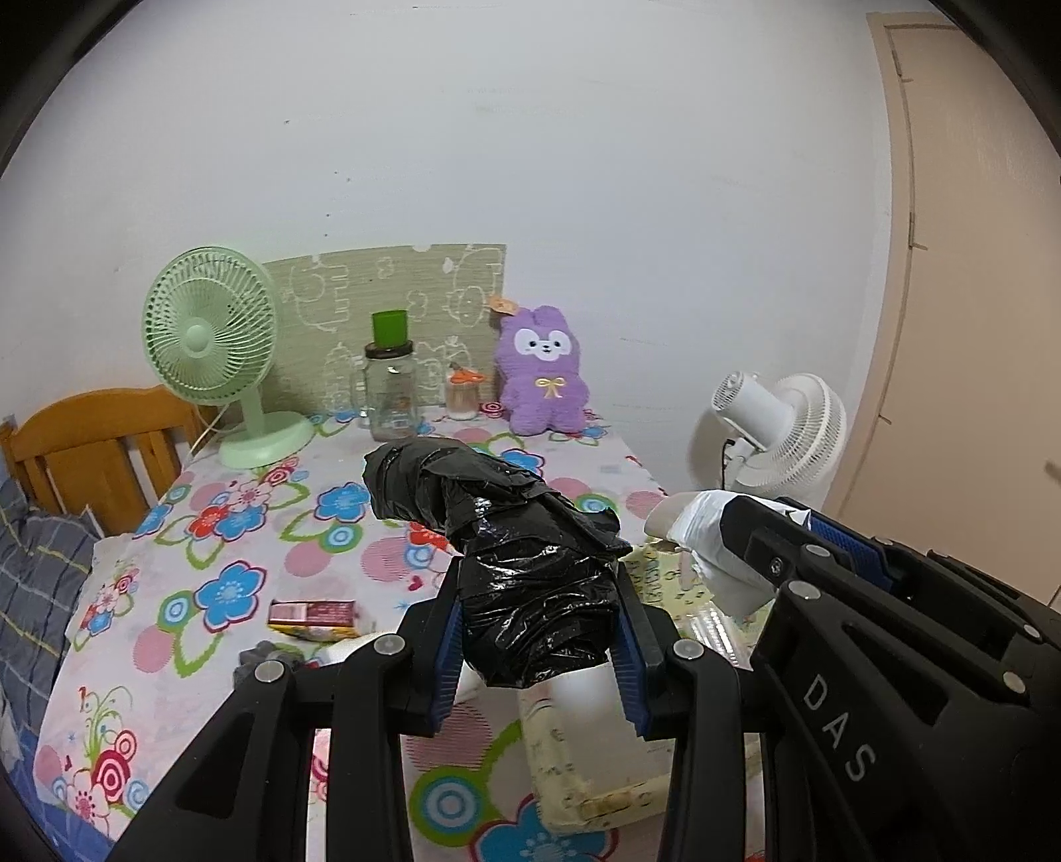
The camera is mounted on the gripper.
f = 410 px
Input: Edge to edge, how wide is the purple plush at pixel <543, 393>?
A. 6.0cm
B. 1.6cm
C. 3.1cm
D. 11.8cm
Output: D. 11.8cm
Input: Please tell me whether the floral cloth at pixel <230, 543> or the purple plush at pixel <543, 393> is farther from the camera.
A. the purple plush
B. the floral cloth
Output: A. the purple plush
Input: Depth reading at the green fan at pixel <207, 306>?
A. 55.0cm
B. 34.2cm
C. 88.5cm
D. 142.3cm
Output: B. 34.2cm
